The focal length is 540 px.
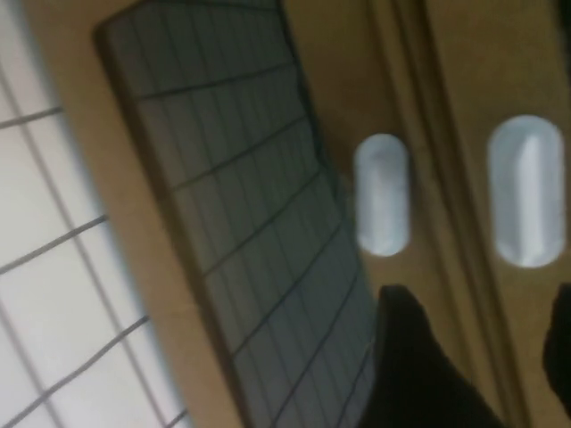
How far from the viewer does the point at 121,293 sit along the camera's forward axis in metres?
0.24

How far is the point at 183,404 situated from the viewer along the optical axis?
10.15 inches

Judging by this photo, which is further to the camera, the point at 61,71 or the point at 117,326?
the point at 117,326

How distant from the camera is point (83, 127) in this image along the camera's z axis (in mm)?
215

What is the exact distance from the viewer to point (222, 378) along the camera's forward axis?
0.23 m

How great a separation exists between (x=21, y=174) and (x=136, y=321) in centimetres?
8.0

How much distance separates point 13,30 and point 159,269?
0.390ft

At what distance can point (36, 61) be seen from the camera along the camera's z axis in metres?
0.23

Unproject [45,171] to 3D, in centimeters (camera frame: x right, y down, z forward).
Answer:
(-9.7, -2.0, 22.6)

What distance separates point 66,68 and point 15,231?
0.216ft

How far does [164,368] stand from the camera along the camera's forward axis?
0.25 meters

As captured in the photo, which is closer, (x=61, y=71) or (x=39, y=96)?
(x=61, y=71)

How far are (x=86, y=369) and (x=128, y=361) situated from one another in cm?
2.0

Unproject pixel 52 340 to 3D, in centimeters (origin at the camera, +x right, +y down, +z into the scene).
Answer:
(-8.9, 4.7, 21.3)

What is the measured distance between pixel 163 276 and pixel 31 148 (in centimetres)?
7.6

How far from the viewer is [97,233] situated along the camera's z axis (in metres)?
0.24

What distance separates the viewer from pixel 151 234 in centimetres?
22.0

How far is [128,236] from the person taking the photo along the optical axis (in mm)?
226

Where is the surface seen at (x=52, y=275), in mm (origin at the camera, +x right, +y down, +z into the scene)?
(-91, 23, 219)

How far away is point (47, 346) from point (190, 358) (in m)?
0.06
